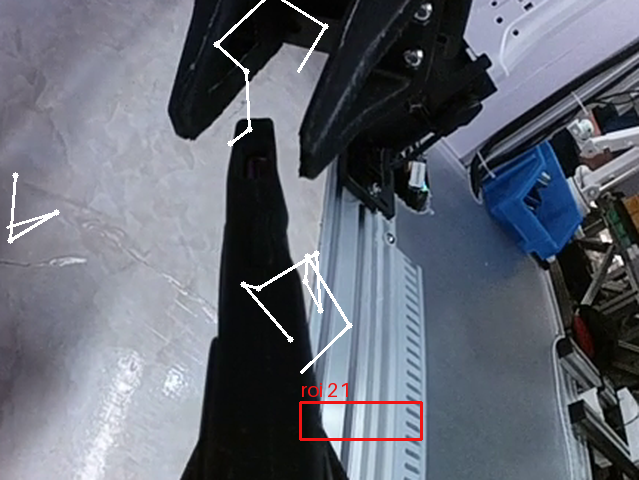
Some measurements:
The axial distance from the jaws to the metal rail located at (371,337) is 21.2 centimeters.
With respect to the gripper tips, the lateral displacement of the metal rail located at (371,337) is 8.4 centimeters to the right.
